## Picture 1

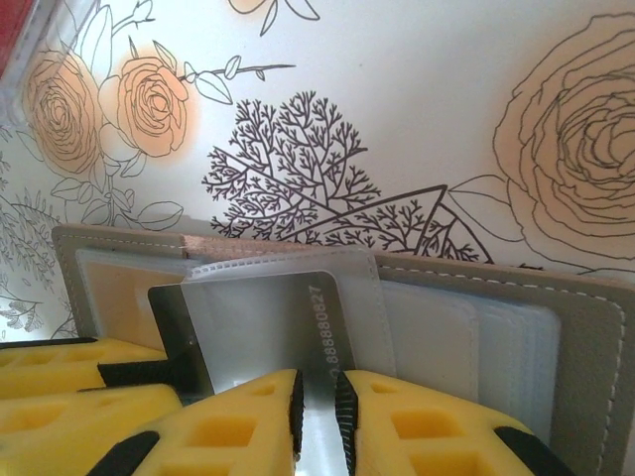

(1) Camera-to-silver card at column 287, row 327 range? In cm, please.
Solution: 9.1 centimeters
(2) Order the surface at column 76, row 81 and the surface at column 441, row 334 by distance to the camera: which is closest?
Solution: The surface at column 441, row 334
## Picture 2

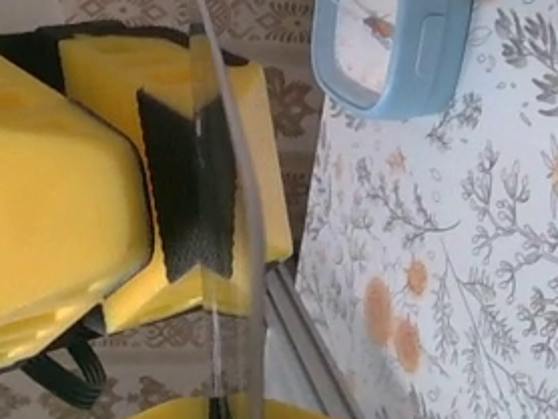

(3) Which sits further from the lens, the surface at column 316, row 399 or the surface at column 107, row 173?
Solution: The surface at column 316, row 399
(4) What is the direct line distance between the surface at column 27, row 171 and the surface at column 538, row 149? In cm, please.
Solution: 26.9 centimeters
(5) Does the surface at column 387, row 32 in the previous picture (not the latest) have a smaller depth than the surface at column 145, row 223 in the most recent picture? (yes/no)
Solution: Yes
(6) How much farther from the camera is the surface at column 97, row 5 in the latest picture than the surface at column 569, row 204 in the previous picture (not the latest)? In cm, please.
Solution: 49.3 centimeters
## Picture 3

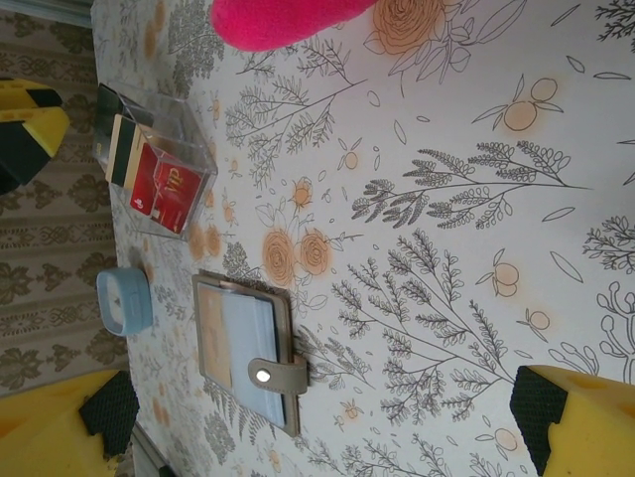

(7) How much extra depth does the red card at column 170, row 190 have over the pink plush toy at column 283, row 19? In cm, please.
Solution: 18.9 centimeters
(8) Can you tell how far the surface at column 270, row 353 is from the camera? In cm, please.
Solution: 28.0 centimeters
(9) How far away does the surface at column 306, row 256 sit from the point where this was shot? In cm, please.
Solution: 25.1 centimeters
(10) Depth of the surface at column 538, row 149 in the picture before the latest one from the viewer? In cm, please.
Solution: 32.6 centimeters
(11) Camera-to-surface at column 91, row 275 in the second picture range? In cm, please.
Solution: 9.6 centimeters
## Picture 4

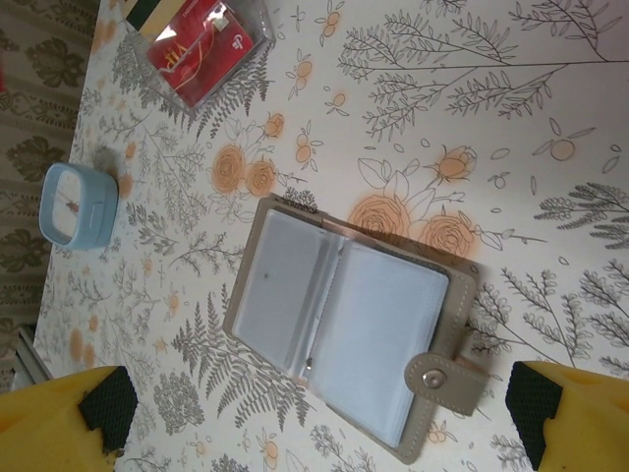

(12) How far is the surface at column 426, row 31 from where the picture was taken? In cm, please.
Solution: 21.3 centimeters
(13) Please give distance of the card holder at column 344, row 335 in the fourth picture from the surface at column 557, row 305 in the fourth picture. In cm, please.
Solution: 10.5 centimeters
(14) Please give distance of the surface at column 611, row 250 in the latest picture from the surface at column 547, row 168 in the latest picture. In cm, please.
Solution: 4.3 centimeters
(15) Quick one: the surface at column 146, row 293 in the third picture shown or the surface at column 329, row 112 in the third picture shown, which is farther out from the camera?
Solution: The surface at column 146, row 293 in the third picture shown
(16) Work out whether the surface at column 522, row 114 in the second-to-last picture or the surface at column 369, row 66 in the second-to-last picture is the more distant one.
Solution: The surface at column 369, row 66 in the second-to-last picture
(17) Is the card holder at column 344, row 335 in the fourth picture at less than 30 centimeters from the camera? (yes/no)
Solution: Yes
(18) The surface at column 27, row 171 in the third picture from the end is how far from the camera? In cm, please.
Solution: 9.5 centimeters
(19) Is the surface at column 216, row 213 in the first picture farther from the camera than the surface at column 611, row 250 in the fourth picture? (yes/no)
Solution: No
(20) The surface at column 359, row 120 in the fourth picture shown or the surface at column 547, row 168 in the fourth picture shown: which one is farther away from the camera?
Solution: The surface at column 359, row 120 in the fourth picture shown
